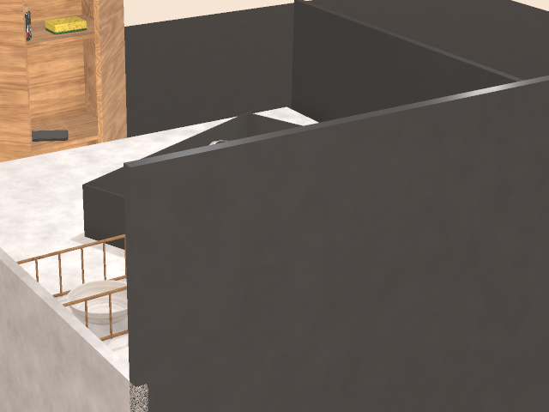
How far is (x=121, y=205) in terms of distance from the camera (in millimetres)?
2547

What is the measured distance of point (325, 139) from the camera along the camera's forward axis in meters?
1.87

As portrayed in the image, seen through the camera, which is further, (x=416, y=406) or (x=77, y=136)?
(x=77, y=136)

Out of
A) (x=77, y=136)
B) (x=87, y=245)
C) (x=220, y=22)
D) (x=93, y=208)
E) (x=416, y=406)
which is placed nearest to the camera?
(x=416, y=406)

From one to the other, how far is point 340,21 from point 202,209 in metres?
1.54

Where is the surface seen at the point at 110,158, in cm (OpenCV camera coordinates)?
(-40.9, -11.9, 307.3)

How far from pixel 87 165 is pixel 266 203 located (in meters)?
1.26

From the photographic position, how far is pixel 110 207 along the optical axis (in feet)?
8.42

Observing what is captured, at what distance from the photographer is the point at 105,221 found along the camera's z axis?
8.493 feet

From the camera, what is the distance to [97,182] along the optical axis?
2625 mm

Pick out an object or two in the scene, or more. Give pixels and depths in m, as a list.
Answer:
- bowl (100, 304): 2.342 m

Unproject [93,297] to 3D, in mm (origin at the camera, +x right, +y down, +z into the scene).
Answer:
(-319, 161, 2179)

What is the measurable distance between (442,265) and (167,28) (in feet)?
17.98

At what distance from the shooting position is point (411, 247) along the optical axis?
2.06 m

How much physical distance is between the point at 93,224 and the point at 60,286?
267 mm

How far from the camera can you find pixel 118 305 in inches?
92.01

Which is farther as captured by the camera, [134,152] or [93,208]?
[134,152]

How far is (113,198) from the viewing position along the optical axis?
2.55 meters
